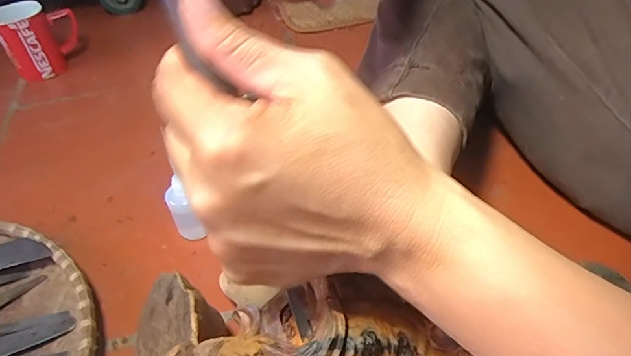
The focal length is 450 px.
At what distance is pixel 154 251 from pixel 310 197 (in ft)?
1.07

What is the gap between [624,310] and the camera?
13.9 cm

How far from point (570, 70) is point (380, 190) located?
0.30m

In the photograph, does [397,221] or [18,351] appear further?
[18,351]

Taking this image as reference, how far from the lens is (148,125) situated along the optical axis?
58.6 cm

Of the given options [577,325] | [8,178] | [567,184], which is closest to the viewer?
[577,325]

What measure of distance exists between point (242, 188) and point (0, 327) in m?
0.35

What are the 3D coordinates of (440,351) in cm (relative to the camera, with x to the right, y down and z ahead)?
(6.2, 8.6, 21.7)

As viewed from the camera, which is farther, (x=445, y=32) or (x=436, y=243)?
(x=445, y=32)

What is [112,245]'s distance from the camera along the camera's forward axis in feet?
1.42

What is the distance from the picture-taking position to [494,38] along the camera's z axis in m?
0.42

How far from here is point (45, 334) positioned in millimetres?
355

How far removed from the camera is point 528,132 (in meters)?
0.43

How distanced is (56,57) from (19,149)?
20.9 cm

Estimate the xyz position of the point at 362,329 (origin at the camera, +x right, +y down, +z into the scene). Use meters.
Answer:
(0.021, 0.068, 0.196)

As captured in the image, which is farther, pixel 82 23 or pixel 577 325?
pixel 82 23

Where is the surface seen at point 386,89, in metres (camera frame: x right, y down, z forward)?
(0.055, -0.068, 0.355)

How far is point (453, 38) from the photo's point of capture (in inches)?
15.14

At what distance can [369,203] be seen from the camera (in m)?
0.15

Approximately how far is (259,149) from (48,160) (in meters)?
0.50

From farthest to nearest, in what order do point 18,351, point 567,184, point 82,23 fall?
point 82,23 → point 567,184 → point 18,351

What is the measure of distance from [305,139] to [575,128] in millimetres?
322

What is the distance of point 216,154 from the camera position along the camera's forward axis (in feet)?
0.46
